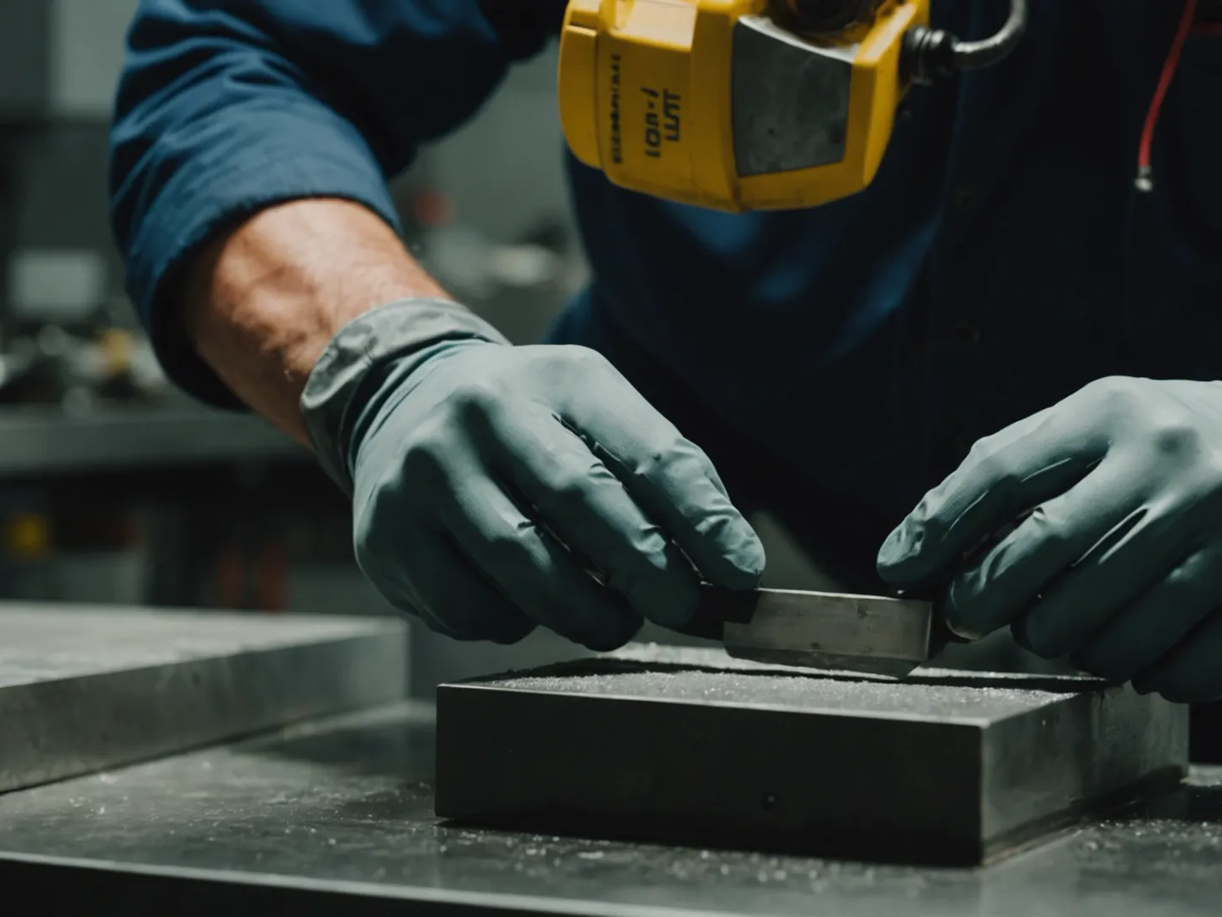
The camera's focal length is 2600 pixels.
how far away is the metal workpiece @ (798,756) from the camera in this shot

Roughly 81.6 centimeters from the viewpoint.

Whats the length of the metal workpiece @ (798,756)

It's about 23.8 centimeters long.

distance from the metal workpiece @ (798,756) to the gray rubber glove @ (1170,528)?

My estimate is 14.9 centimeters.

